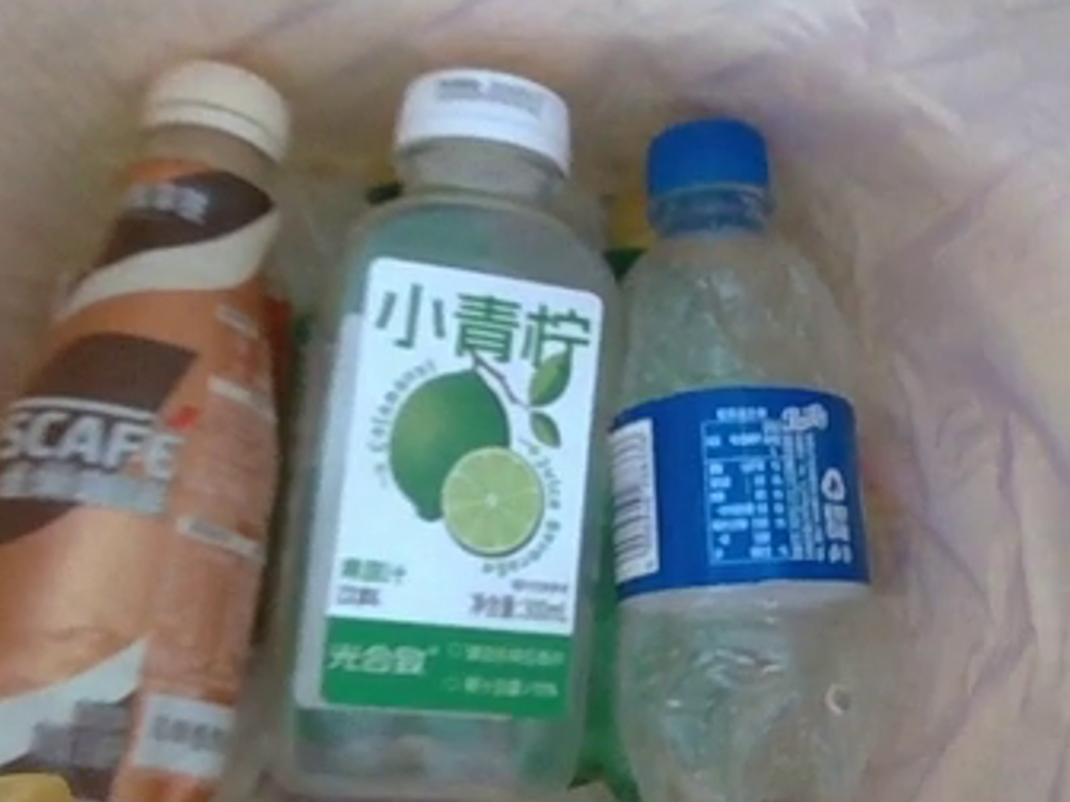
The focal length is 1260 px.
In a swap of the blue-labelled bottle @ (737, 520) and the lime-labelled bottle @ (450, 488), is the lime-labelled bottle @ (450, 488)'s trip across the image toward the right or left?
right
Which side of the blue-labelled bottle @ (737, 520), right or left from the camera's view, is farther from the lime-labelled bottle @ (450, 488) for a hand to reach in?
right
